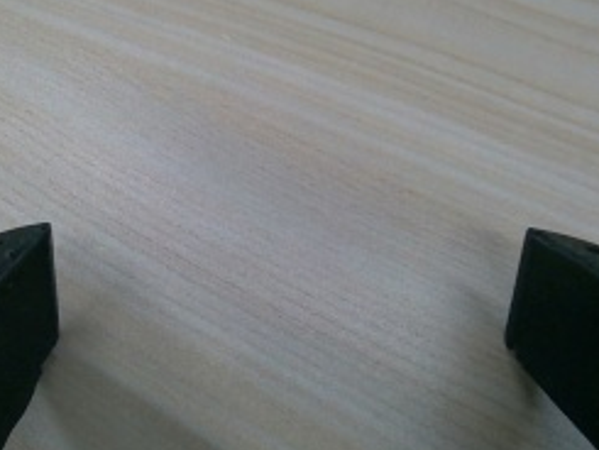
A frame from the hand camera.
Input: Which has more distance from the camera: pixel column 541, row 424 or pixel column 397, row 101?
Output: pixel column 397, row 101
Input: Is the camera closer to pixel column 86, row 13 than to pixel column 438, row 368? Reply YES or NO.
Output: NO.
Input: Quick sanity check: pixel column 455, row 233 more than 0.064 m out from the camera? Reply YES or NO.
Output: YES.
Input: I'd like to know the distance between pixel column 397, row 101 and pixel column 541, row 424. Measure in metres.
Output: 0.075
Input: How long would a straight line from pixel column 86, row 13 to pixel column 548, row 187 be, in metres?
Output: 0.122
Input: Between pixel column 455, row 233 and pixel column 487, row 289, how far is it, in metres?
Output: 0.013
